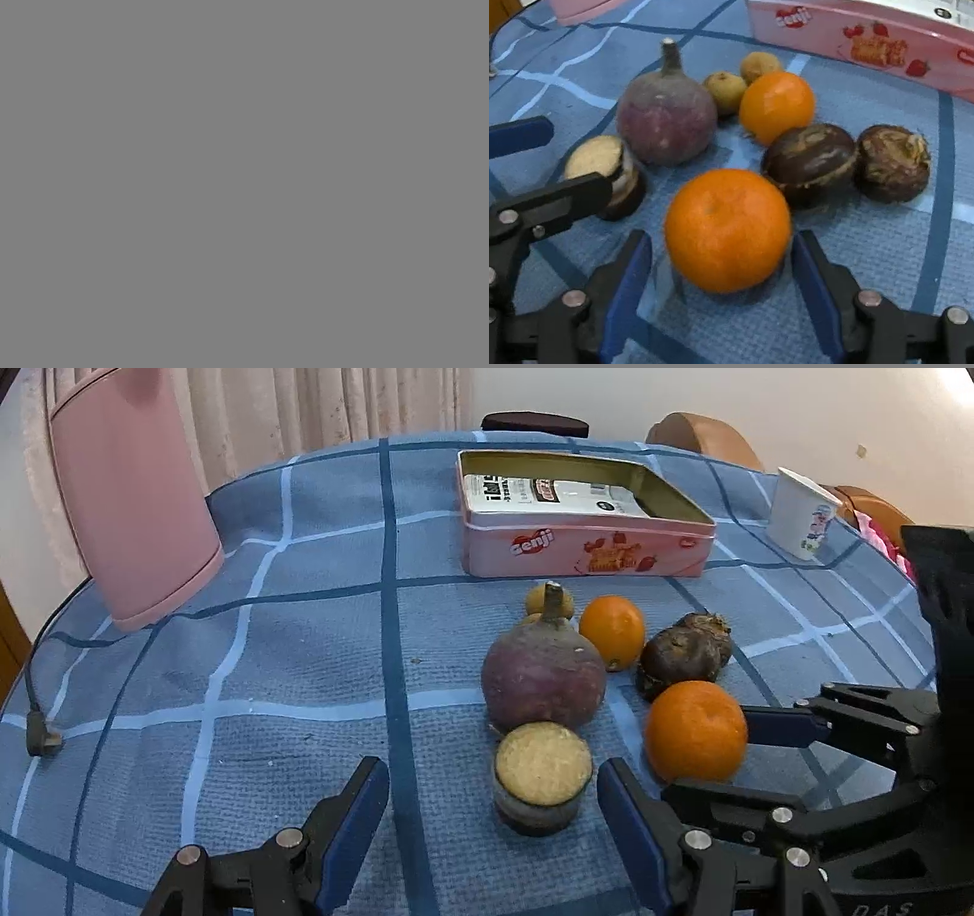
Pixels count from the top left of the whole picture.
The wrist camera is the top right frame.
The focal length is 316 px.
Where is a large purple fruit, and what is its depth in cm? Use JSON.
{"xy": [666, 120], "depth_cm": 13.9}
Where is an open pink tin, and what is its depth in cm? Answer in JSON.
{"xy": [877, 32], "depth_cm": 17.1}
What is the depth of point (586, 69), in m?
0.266
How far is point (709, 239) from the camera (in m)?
0.101
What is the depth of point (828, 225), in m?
0.130
